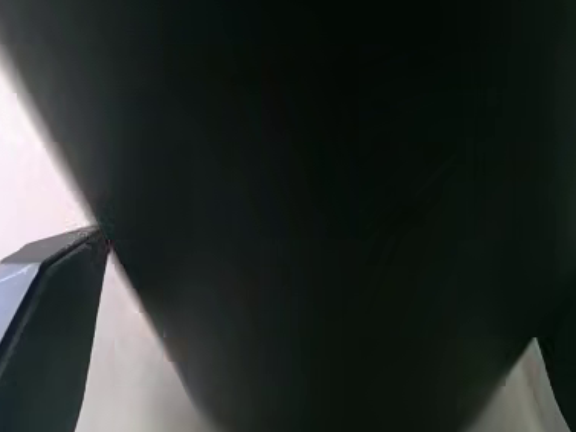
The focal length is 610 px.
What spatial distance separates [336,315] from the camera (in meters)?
0.064

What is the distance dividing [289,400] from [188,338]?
0.052ft

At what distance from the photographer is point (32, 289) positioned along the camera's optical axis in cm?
7.0

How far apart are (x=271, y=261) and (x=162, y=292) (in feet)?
0.054

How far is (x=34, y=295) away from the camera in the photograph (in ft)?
0.227

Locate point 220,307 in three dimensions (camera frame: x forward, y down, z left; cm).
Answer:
(6.6, 1.0, 0.7)

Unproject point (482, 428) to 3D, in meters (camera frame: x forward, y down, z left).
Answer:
(0.098, 0.034, -0.031)

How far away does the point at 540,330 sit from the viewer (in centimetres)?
8.5

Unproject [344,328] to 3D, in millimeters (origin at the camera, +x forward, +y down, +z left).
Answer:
(66, 12, -6)

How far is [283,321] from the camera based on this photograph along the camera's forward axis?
0.065 m

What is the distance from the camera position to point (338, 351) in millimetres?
69

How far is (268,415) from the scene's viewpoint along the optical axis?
8.1 centimetres

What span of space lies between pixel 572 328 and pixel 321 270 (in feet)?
0.137

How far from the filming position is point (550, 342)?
0.279 feet

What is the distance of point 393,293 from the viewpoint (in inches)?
2.45
